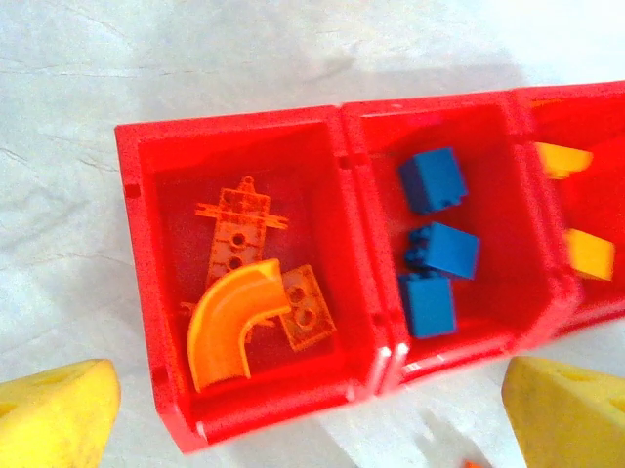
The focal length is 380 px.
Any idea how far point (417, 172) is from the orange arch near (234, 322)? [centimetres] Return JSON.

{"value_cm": 16.7}

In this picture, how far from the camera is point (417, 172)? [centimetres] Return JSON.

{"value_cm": 28.2}

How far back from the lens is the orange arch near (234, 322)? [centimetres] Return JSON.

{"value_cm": 22.7}

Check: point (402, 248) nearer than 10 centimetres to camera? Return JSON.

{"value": false}

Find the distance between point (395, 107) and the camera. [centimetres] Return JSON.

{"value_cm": 22.8}

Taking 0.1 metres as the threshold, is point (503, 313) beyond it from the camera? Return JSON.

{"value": true}

